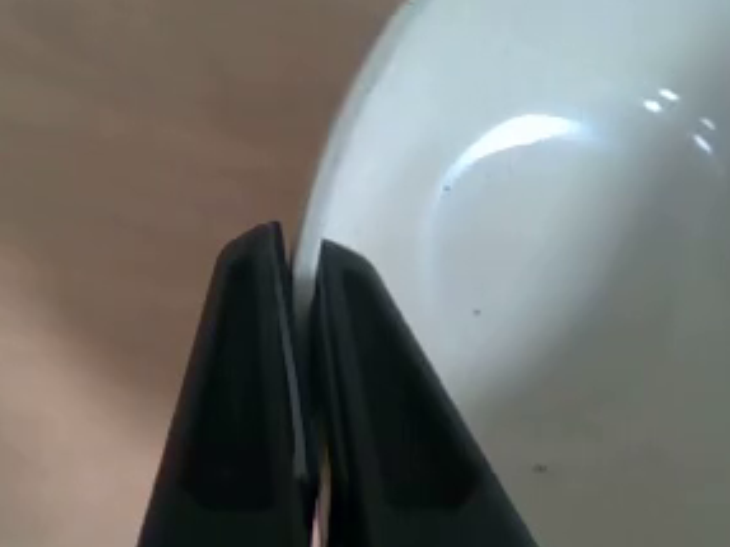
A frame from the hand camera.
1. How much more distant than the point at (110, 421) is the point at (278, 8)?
5.1cm
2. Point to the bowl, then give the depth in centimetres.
(693, 268), 17.9cm
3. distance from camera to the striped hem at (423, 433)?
I don't see the striped hem anywhere in the frame.
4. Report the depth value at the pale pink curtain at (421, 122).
This image doesn't seem to have a pale pink curtain in it.
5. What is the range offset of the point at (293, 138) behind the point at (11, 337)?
5.3cm
